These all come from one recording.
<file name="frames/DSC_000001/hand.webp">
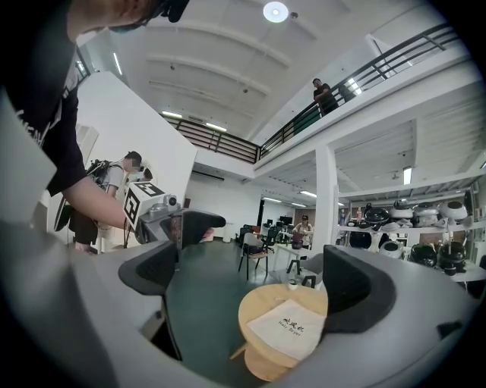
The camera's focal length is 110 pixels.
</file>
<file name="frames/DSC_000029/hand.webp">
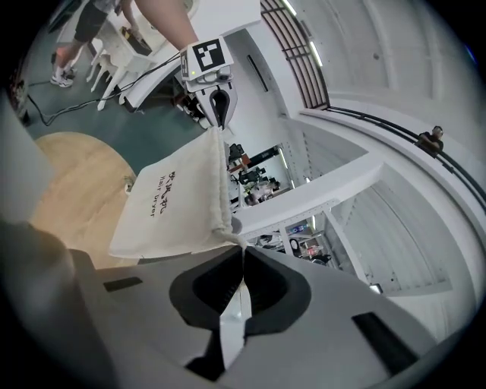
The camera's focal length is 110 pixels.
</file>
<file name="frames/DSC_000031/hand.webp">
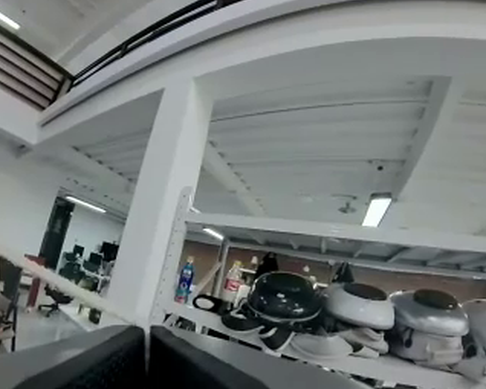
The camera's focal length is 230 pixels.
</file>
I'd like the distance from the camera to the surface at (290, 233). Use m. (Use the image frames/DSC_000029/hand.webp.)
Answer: Approx. 0.95m
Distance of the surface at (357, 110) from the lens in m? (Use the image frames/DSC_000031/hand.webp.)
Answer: Approx. 1.75m
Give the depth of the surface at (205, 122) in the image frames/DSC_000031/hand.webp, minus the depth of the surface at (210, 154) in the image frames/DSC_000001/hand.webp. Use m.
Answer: -1.95m
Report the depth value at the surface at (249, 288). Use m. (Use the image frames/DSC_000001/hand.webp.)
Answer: Approx. 1.53m
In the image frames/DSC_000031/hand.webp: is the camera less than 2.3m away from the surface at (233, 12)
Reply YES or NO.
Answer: YES
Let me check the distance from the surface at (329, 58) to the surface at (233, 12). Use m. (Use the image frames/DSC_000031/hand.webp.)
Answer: Approx. 0.60m
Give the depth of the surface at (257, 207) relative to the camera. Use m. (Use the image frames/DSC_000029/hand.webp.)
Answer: Approx. 1.17m
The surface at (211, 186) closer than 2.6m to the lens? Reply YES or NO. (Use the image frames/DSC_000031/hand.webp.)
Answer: NO
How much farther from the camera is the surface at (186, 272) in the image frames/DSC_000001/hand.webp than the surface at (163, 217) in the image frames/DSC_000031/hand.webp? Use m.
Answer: 0.61m
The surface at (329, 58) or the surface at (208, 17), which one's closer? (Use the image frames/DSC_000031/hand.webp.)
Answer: The surface at (329, 58)
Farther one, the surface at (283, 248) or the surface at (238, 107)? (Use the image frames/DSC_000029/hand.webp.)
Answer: The surface at (238, 107)
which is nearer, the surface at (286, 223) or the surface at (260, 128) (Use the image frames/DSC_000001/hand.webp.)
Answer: The surface at (260, 128)
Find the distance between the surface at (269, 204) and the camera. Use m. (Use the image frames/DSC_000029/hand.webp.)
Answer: Approx. 1.12m
